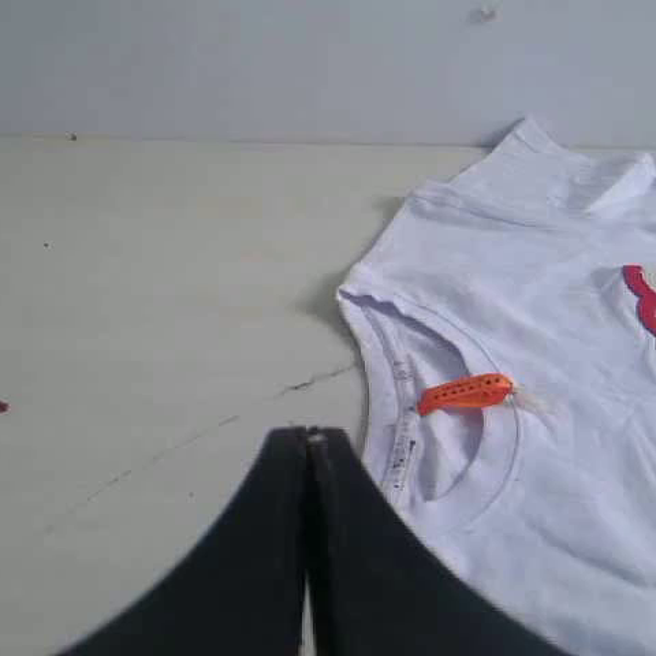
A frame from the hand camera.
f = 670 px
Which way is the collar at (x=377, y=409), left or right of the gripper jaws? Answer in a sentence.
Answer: Aligning the TCP with the collar at (x=377, y=409) requires a shift to the right.
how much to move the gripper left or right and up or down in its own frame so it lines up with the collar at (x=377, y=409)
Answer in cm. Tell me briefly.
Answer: Move 3.9 cm to the right and 11.3 cm down.
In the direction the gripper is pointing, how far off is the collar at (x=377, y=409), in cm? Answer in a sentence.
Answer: The along-axis distance from the fingertips to the collar at (x=377, y=409) works out to 22.0 cm.
